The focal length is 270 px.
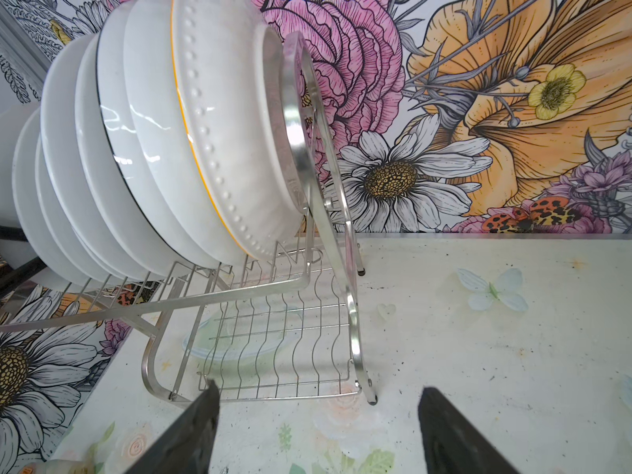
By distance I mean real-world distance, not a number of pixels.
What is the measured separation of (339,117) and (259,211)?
347 millimetres

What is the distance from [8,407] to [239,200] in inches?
27.02

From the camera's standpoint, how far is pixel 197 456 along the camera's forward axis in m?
0.073

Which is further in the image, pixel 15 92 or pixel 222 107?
pixel 15 92

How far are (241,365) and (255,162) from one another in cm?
44.3

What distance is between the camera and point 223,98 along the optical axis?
15.1 centimetres

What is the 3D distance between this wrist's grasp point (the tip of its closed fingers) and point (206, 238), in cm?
12.8

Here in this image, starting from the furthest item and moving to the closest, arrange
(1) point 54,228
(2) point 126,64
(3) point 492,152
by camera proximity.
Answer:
(3) point 492,152, (1) point 54,228, (2) point 126,64

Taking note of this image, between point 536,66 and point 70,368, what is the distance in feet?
3.205

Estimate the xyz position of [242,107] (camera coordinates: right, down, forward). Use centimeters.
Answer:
(-4.3, -7.0, 15.9)

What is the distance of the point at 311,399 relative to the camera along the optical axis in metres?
0.429

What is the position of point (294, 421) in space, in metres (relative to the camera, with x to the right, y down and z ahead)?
(-0.034, 0.279, 0.415)

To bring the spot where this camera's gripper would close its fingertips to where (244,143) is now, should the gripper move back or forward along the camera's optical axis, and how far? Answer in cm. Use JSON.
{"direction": "forward", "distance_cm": 7.0}

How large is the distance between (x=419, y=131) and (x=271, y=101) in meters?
0.351

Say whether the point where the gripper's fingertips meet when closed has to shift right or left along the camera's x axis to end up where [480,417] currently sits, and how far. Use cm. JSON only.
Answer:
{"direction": "right", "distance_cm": 23.0}

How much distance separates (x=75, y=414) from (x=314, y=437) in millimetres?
570

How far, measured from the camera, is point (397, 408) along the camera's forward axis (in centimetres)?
38.8

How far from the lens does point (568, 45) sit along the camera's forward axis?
0.332 metres

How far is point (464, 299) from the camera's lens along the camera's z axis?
46.5cm

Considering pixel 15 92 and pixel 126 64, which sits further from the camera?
pixel 15 92

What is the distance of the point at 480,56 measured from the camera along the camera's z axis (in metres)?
0.361

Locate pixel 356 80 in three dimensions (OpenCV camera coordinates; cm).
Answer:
(6.3, -22.5, 42.2)

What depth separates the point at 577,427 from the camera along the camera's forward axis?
323 mm

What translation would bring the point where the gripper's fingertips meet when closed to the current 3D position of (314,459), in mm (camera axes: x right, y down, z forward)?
(-2, 253, 284)

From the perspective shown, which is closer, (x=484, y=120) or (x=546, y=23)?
(x=546, y=23)

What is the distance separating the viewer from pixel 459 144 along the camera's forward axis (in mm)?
447

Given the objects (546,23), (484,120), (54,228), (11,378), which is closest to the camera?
(54,228)
